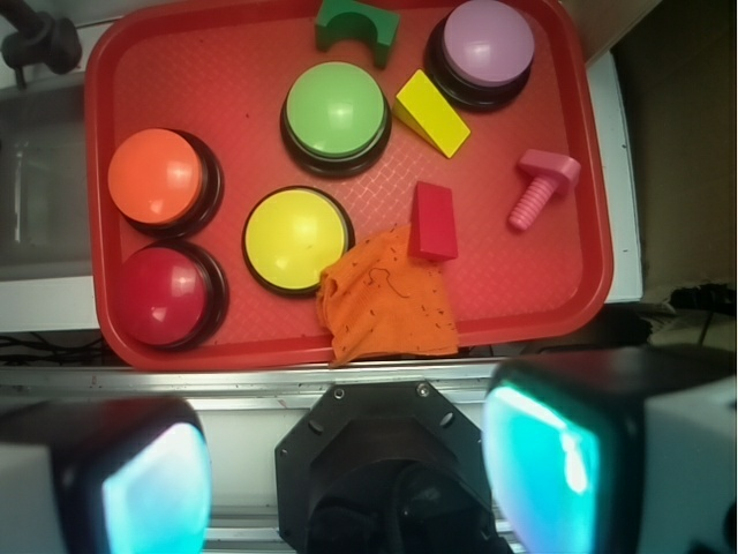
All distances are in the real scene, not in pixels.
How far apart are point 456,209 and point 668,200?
169 mm

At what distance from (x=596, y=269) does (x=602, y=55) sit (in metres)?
0.176

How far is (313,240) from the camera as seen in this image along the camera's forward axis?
0.876 ft

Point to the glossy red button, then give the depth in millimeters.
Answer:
(163, 294), 262 millimeters

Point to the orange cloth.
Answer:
[386,298]

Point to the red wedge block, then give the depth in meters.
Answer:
(435,221), 0.284 meters

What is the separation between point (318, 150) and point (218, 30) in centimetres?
15.1

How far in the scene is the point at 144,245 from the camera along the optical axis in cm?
29.8

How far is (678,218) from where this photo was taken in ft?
0.900

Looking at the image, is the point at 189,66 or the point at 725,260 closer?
the point at 725,260

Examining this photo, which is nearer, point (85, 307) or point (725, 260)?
point (725, 260)

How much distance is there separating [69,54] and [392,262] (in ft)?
1.081

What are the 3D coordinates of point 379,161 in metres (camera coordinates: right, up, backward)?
(0.024, 0.097, -0.304)

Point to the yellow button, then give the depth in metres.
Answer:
(294,237), 0.267 metres

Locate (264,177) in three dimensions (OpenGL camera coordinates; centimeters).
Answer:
(-6.9, 8.4, -30.3)

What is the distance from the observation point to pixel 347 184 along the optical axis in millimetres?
303

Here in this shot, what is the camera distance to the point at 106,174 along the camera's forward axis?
0.295 m

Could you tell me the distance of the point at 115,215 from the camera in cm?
29.8

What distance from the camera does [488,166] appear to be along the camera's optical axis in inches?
12.01

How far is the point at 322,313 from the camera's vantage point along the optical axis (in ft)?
0.922

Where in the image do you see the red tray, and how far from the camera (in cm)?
[218, 69], 30.6 cm
